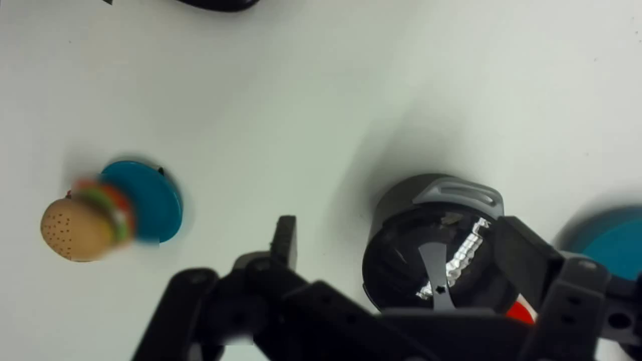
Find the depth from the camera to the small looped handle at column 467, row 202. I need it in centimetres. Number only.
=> 25.3
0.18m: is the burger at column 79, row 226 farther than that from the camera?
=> Yep.
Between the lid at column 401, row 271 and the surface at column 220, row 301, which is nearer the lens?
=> surface at column 220, row 301
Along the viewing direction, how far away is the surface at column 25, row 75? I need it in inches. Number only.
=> 14.7
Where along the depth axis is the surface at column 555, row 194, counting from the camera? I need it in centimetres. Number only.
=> 32.8
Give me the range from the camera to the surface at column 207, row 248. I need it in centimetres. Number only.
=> 41.4
